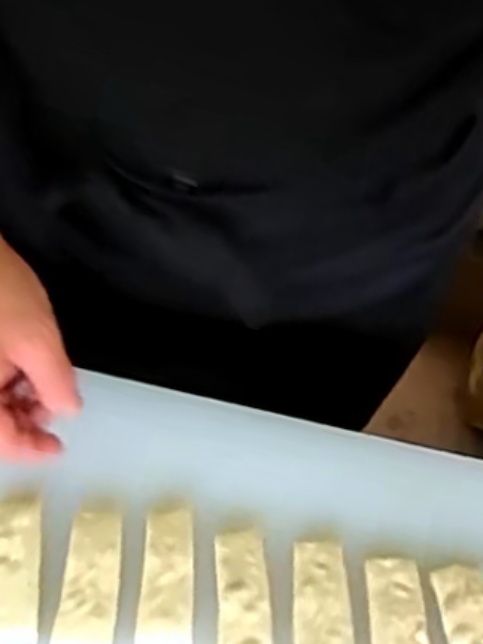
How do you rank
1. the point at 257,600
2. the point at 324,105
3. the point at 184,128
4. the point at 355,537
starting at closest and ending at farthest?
1. the point at 324,105
2. the point at 184,128
3. the point at 257,600
4. the point at 355,537

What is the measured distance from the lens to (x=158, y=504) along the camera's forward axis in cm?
56.0

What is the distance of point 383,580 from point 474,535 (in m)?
0.079

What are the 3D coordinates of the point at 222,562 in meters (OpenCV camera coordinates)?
(-0.010, 0.139, 0.539)

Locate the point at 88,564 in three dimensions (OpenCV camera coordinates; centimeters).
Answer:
(-8.9, 14.0, 54.0)

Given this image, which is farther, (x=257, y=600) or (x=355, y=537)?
(x=355, y=537)

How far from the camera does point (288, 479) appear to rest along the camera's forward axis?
2.025 feet

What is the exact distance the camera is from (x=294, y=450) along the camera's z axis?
2.049ft

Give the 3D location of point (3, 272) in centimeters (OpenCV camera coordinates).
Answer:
(-12.2, -2.6, 45.5)

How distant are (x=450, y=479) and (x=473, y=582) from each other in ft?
0.260

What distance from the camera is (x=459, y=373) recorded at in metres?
1.524

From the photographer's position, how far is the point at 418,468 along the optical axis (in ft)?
1.994

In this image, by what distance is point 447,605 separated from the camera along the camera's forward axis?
1.744 ft

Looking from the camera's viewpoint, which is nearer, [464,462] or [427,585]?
[427,585]

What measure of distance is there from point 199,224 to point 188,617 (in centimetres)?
22.3

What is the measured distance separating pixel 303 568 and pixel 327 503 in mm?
74

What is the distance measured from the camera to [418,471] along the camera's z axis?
606mm

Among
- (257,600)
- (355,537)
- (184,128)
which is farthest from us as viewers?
(355,537)

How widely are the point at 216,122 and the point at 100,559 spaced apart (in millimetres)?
268

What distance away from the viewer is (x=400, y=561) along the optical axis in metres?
0.540

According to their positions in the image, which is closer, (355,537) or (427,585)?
(427,585)

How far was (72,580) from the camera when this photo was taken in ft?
1.751

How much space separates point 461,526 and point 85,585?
0.239 metres
